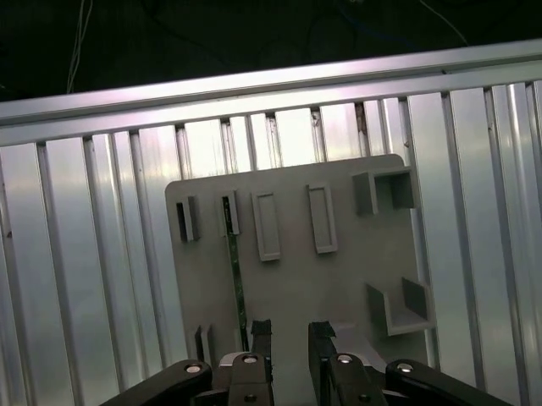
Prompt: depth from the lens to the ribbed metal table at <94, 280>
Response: 288 millimetres

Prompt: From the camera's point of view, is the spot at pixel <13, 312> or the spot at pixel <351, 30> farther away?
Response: The spot at pixel <351, 30>

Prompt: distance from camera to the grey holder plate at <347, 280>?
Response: 289 millimetres

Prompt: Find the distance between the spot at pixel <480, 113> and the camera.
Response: 301 millimetres

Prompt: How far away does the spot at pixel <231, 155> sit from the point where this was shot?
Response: 295 millimetres

